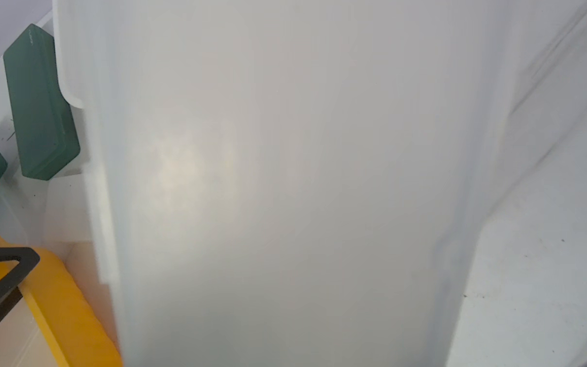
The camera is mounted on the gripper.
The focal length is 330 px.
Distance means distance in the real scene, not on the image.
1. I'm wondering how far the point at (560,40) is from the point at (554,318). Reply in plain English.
Roughly 170 mm.
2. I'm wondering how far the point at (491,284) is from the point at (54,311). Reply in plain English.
Roughly 337 mm.
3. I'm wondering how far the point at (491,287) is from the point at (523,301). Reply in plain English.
Roughly 18 mm.
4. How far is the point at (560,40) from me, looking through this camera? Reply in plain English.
Estimated at 236 mm.
